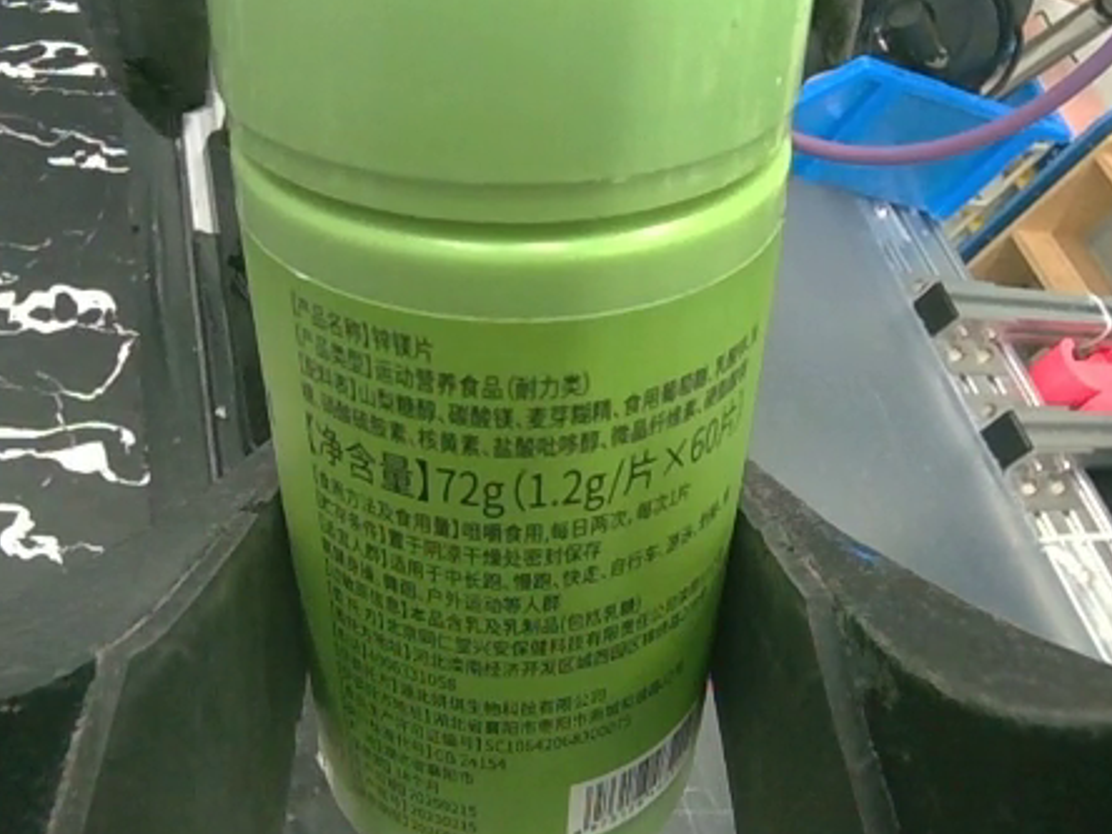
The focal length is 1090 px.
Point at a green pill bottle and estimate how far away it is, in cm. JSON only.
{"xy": [509, 1], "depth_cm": 6.8}
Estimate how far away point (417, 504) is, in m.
0.09
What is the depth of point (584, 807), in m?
0.11
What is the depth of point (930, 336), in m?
0.77
